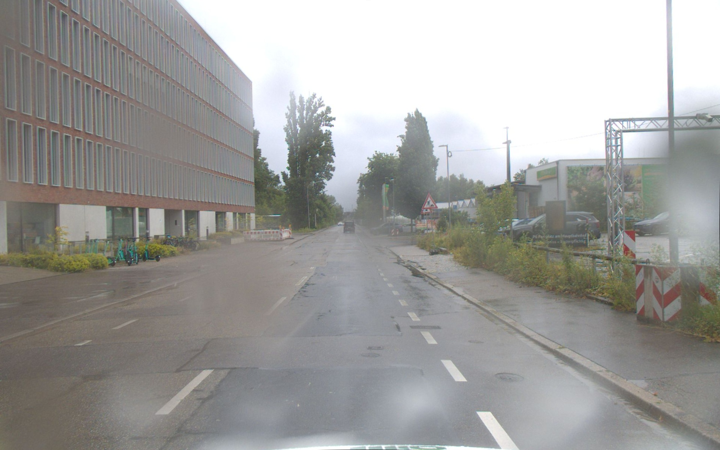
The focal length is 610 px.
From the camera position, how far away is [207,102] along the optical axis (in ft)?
212

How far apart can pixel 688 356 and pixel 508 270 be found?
9358 millimetres

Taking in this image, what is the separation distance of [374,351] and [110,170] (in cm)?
3809

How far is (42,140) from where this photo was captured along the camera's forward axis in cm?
3296

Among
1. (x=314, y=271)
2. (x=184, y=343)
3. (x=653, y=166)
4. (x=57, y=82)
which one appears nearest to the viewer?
(x=184, y=343)

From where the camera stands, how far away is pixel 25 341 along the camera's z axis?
975 cm

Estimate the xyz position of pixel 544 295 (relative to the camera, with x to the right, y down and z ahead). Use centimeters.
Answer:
(399, 157, 1350)

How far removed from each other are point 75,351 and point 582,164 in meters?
71.3

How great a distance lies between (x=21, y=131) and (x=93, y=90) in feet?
28.8

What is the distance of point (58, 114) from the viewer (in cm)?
3436

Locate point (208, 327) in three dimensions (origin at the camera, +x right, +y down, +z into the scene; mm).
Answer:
(-2588, 1659, 9962)

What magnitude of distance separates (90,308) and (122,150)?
32.1 m

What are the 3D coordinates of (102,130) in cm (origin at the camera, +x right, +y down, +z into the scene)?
(-1730, -570, 3982)

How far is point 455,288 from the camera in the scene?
15.6m

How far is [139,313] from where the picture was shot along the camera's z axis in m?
12.4

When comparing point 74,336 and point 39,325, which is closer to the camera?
point 74,336

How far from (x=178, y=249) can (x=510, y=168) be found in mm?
22531

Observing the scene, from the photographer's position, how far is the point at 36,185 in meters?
32.1

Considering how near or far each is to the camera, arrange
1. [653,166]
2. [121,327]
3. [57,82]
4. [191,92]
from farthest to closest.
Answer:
1. [653,166]
2. [191,92]
3. [57,82]
4. [121,327]

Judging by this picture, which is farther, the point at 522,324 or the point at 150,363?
the point at 522,324

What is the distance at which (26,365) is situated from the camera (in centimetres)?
769

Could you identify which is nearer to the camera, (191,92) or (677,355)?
(677,355)

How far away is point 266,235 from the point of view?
64.2 meters
